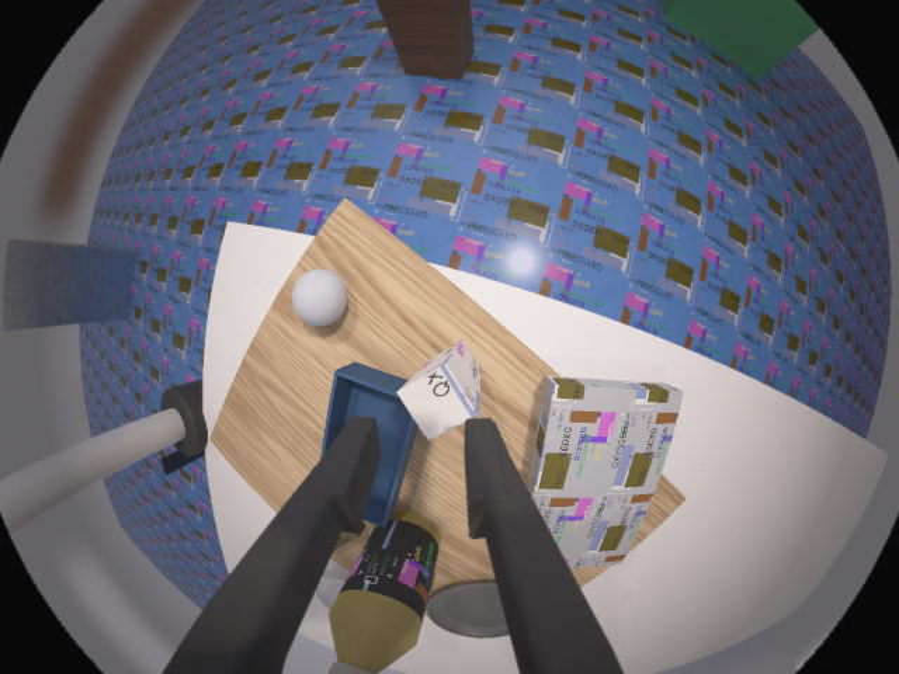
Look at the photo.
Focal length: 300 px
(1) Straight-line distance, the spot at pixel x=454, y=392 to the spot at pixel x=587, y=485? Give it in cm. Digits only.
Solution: 15.2
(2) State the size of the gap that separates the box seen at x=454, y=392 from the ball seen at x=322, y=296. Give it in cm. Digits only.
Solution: 7.4
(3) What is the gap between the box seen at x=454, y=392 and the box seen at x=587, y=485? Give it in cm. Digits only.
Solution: 4.9
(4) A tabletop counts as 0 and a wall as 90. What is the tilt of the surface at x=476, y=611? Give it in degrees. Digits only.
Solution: 0
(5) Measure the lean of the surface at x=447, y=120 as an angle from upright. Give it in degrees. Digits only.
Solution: 90
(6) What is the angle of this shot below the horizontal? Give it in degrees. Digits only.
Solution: 82
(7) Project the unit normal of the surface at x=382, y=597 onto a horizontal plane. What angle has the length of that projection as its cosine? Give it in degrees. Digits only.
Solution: 0
